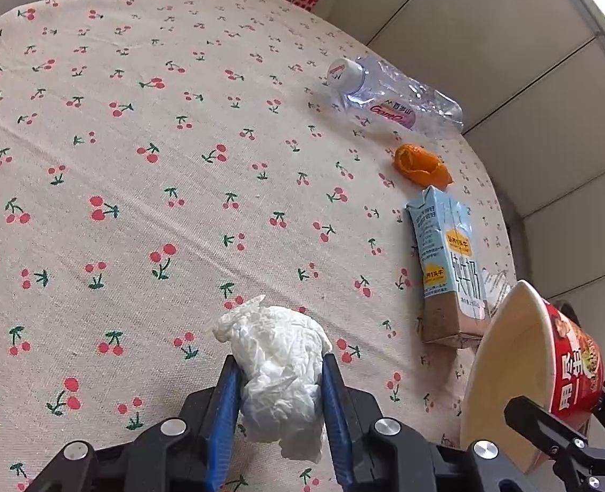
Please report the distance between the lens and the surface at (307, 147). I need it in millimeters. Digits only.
233

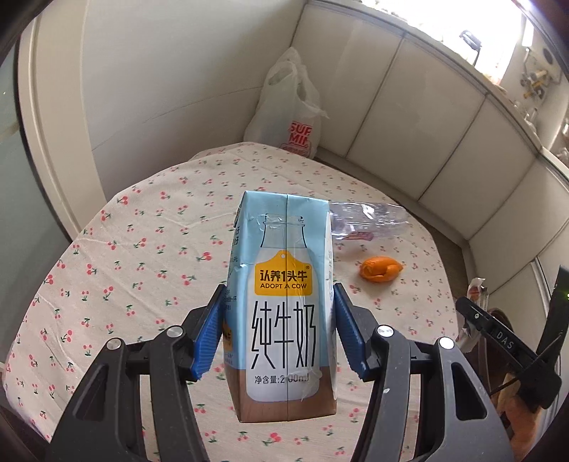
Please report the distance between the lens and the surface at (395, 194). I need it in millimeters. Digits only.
917

